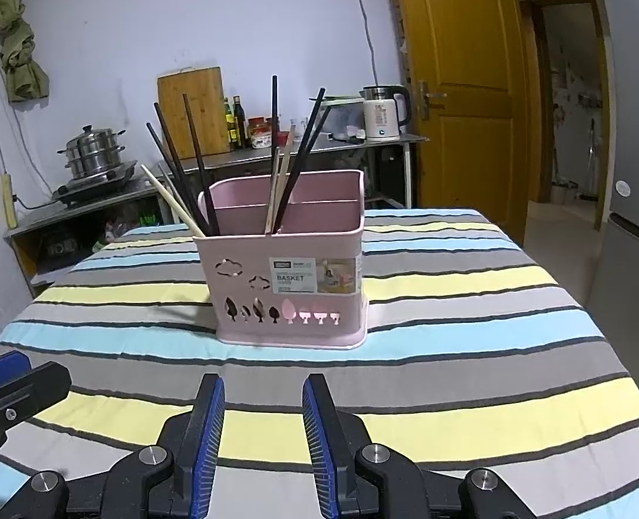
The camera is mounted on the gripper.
Identify whichever of the printed label at (302, 277) and the point at (399, 145) lies farther from the camera.

Farther: the point at (399, 145)

Is it the case that the point at (24, 72) is closer to the camera than the point at (245, 332)?

No.

The point at (360, 319) — depth?

I'd estimate 0.32 m.

